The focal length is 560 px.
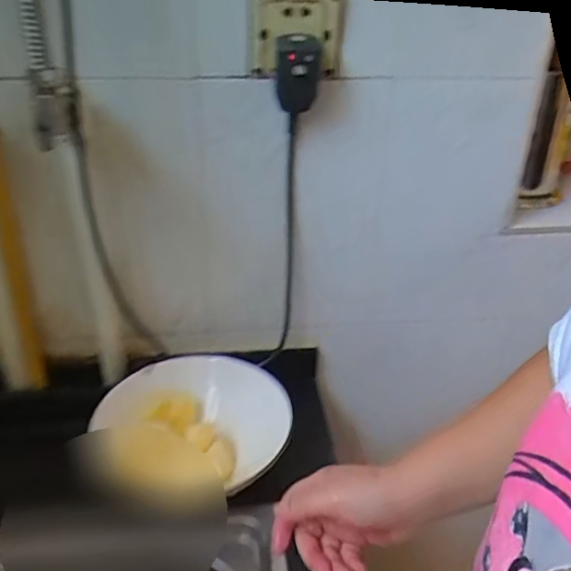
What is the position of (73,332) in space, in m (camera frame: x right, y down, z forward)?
(-0.258, 0.058, 0.679)

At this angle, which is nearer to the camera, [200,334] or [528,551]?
[528,551]

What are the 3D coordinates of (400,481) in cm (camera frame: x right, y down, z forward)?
(9.0, 15.4, 43.9)

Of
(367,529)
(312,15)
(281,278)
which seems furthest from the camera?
(281,278)

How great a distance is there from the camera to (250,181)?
618 mm

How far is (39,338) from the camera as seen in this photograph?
0.657 metres

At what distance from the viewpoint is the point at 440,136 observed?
611 millimetres

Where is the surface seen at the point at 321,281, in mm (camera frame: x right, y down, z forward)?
(43, -5, 654)

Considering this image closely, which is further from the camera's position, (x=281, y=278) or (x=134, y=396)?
(x=281, y=278)

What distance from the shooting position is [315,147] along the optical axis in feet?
1.814

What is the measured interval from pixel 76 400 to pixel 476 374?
52.3cm

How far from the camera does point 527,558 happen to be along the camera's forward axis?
0.253m

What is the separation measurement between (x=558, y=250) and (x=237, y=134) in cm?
44.1

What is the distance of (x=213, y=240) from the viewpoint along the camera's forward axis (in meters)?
0.648

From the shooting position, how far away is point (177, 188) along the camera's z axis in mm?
623

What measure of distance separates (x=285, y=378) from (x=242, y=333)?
8.3 cm

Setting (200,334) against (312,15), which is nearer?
(312,15)

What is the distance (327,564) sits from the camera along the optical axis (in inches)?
17.05

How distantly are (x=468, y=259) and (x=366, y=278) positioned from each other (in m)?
0.137

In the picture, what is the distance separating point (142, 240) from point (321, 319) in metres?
0.234

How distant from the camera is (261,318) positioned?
70.0cm

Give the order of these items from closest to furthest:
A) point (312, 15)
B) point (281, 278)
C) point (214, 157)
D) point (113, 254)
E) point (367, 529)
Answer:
point (367, 529) → point (312, 15) → point (214, 157) → point (113, 254) → point (281, 278)

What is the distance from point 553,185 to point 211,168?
18.13 inches
